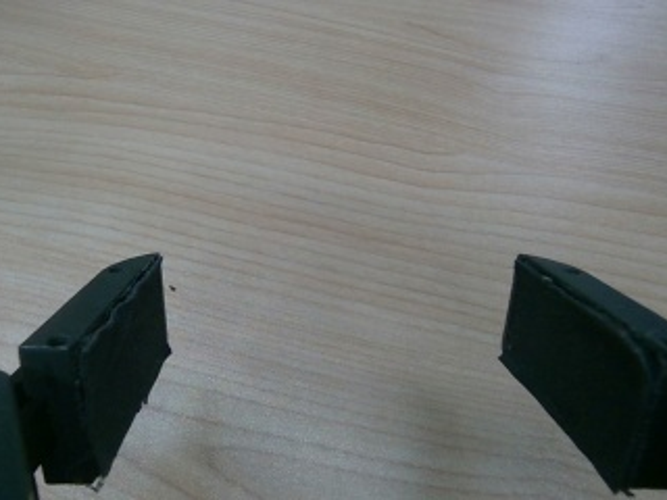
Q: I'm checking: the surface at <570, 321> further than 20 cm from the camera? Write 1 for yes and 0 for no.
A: 0
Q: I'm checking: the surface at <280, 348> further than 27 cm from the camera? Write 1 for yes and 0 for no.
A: 0
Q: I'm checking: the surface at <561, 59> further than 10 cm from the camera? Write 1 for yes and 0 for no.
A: 1
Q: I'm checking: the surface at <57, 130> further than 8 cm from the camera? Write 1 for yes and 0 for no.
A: 1
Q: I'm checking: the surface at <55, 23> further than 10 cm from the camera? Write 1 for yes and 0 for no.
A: 1
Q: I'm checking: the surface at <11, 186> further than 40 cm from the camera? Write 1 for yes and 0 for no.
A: 0
